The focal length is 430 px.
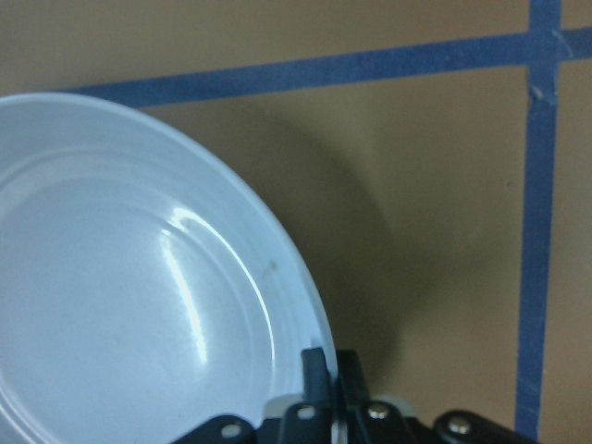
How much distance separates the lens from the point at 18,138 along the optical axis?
0.163m

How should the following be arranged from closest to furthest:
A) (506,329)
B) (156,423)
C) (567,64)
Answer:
(567,64) < (506,329) < (156,423)

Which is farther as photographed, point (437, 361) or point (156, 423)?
point (156, 423)

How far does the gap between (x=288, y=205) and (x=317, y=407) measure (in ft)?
0.246

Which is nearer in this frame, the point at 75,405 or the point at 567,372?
the point at 567,372

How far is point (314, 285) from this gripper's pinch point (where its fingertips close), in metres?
0.036

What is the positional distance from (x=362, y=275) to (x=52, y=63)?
14.4 cm

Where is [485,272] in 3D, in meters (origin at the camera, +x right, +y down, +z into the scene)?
(0.070, 0.020, 0.162)

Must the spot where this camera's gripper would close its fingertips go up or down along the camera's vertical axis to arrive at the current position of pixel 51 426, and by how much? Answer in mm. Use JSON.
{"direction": "down", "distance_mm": 38}

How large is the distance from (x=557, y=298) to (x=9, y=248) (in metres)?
0.223

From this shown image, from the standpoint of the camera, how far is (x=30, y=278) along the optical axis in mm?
185

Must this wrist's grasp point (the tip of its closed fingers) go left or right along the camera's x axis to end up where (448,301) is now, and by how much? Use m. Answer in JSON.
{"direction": "right", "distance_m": 0.046}

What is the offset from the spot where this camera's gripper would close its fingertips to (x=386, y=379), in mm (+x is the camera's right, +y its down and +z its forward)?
(25, 7, 19)

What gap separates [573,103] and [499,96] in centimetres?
2.5

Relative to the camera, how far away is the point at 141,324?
0.606 ft

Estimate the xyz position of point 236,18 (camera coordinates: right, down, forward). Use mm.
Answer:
(-23, -71, 150)

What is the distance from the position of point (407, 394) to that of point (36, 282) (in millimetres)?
166

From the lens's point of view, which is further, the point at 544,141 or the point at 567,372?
the point at 567,372

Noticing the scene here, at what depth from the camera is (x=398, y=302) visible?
0.169 metres

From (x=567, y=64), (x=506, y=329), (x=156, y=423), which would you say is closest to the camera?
(x=567, y=64)

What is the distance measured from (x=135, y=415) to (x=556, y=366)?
182 millimetres

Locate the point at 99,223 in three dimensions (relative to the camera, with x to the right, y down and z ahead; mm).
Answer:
(-83, 2, 175)

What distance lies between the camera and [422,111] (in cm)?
15.0

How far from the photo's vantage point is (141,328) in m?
0.185

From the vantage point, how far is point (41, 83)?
0.539ft

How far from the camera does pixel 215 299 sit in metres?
0.176

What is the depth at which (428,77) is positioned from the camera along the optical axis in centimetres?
14.7
